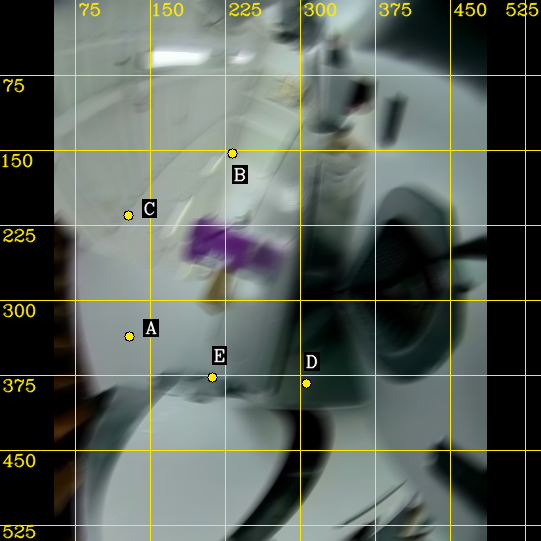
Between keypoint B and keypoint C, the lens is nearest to keypoint C.
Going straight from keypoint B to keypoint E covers 6.383m.
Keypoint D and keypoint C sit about 3.011m from each other.
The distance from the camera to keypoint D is 0.084m.
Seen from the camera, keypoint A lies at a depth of 0.972m.
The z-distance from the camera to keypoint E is 0.949m.
